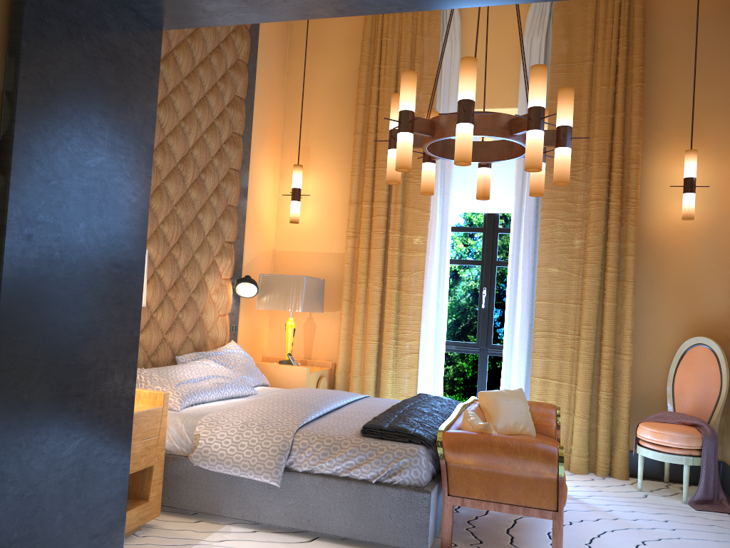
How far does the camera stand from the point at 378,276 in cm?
550

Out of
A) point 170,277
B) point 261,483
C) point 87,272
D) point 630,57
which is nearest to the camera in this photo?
point 87,272

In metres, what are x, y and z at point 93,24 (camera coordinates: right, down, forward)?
(-0.80, -0.77, 1.86)

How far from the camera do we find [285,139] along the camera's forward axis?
19.9 feet

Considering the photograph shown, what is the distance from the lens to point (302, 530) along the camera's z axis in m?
3.22

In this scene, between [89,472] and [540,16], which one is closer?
[89,472]

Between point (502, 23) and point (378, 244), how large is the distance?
2.21 metres

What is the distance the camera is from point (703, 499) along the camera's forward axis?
4.30 metres

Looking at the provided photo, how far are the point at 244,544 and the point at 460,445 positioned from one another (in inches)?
45.6

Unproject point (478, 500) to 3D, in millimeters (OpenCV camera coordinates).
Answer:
(563, 1055, 3131)

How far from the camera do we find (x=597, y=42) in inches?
202

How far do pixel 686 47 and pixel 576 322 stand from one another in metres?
2.39

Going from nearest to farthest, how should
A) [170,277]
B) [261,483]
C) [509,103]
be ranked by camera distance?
[261,483]
[170,277]
[509,103]

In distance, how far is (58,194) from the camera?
5.78 feet

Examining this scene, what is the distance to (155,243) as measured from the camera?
4.10 metres

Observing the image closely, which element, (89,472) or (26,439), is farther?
(89,472)

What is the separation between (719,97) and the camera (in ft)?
16.4

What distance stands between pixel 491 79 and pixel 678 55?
1.49 meters

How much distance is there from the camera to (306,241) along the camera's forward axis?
594 cm

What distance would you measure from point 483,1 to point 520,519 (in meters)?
2.97

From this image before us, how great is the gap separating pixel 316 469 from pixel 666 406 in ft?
10.4

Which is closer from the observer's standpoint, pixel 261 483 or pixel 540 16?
pixel 261 483

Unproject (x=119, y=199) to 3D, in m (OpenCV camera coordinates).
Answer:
(-0.78, -0.28, 2.01)
